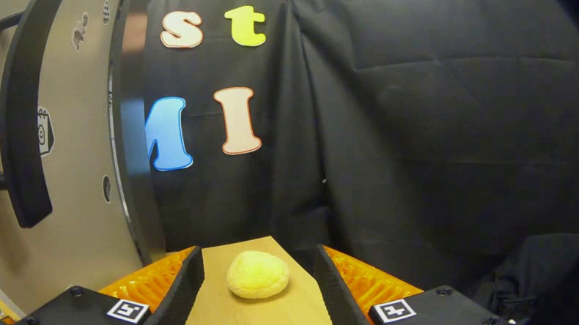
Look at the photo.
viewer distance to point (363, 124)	0.862 m
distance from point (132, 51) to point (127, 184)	0.314 m
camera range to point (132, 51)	0.348 m
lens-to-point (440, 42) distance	0.573 m
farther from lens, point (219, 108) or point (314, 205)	point (314, 205)
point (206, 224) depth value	0.874 m
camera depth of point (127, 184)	0.306 m
